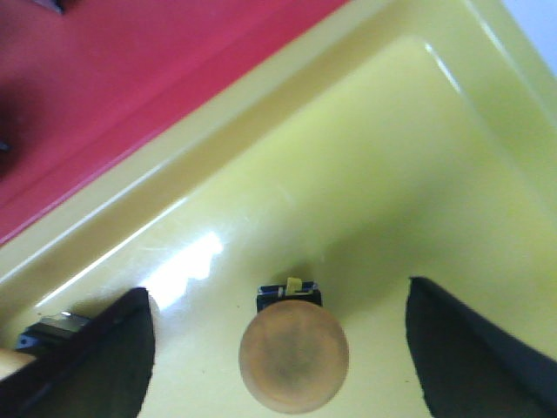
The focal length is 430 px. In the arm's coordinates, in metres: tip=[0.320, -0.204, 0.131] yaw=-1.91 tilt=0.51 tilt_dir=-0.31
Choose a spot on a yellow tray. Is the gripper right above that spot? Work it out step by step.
Yellow tray: pixel (384, 154)
Where the gripper would land: (287, 304)
Gap right in the image ≈ 0.052 m
Gap up in the image ≈ 0.069 m
Image right, in the arm's axes = (cos(yaw), sin(yaw)) = (cos(-1.91), sin(-1.91)) = (-0.333, -0.943)
Image up, in the arm's axes = (-sin(yaw), cos(yaw)) = (0.943, -0.333)
Move = gap right · image right + gap up · image up = 0.052 · (-0.333, -0.943) + 0.069 · (0.943, -0.333) = (0.048, -0.072) m
Goal = tip + move = (0.320, -0.204) + (0.048, -0.072) = (0.368, -0.276) m
Length of the move = √(0.048² + (-0.072)²) = 0.087 m
Lined up (within 0.02 m)? 0.087 ≥ 0.02, so no
